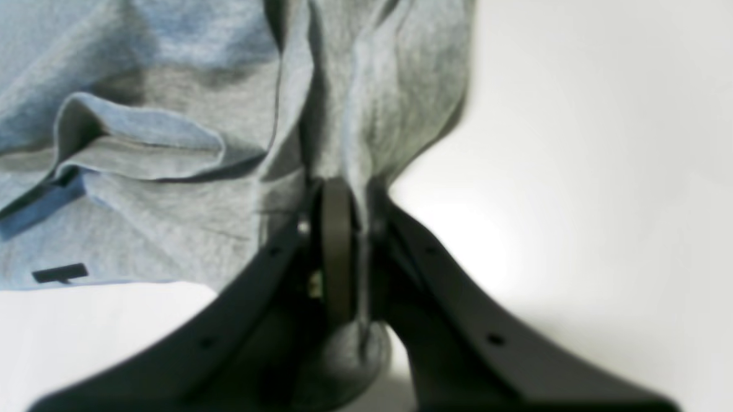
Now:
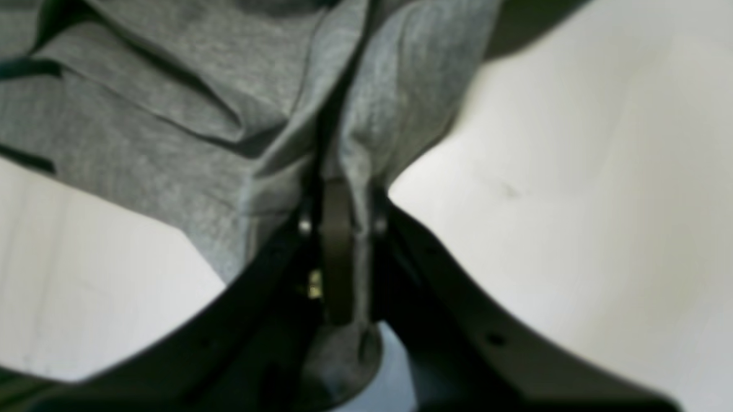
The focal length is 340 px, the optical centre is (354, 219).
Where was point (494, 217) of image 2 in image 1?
out of view
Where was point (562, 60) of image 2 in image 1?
out of view
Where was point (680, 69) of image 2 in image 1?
out of view
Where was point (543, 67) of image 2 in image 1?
out of view
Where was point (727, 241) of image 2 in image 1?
out of view
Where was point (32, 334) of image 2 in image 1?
out of view
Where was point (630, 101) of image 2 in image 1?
out of view
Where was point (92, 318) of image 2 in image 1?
out of view
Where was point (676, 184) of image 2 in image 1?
out of view
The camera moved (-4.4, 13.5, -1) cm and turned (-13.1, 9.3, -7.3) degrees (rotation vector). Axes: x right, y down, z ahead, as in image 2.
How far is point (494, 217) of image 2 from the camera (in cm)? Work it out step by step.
In image 1: out of view, so can't triangulate
Estimated depth ~ 14.6 cm
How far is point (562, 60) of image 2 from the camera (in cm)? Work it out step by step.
In image 1: out of view, so can't triangulate
Estimated depth ~ 14.7 cm
